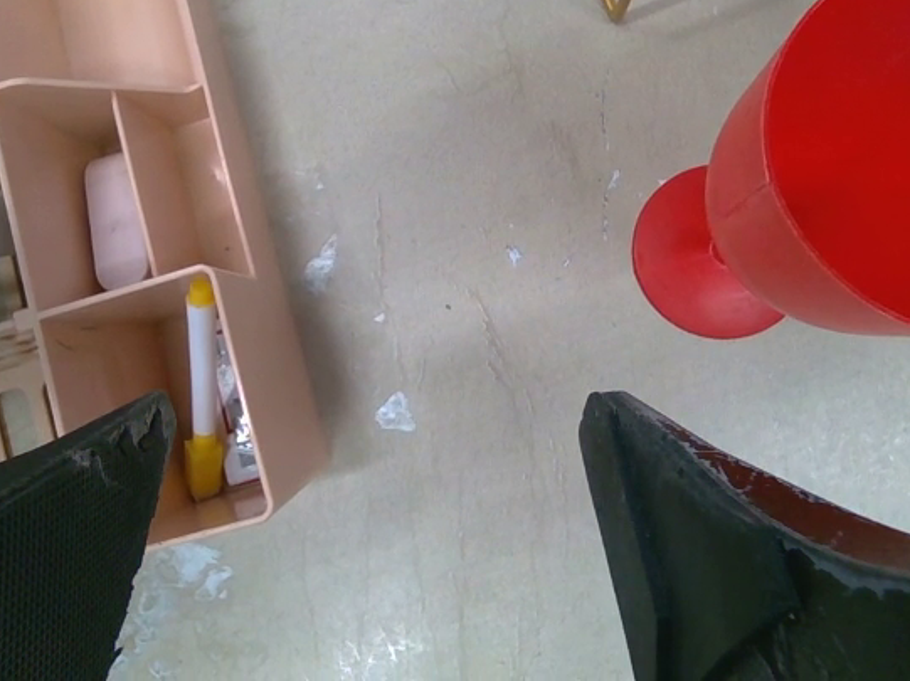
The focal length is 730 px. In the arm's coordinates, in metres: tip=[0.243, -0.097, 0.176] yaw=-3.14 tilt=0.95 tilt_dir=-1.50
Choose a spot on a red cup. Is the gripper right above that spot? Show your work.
Red cup: pixel (907, 205)
Where the gripper would land: (445, 385)
Offset right in the picture ≈ 0.143 m
Offset up in the picture ≈ 0.057 m
Picture right, in the arm's axes = (cos(yaw), sin(yaw)) = (cos(-3.14), sin(-3.14)) = (-1.000, -0.002)
Picture up, in the arm's axes = (-sin(yaw), cos(yaw)) = (0.002, -1.000)
Move = offset right × picture right + offset up × picture up = 0.143 × (-1.000, -0.002) + 0.057 × (0.002, -1.000) = (-0.143, -0.057) m
New position = tip + move = (0.243, -0.097) + (-0.143, -0.057) = (0.100, -0.154) m
Length of the move = √((-0.143)² + (-0.057)²) = 0.154 m
Lined up (within 0.02 m)? 0.154 ≥ 0.02, so no
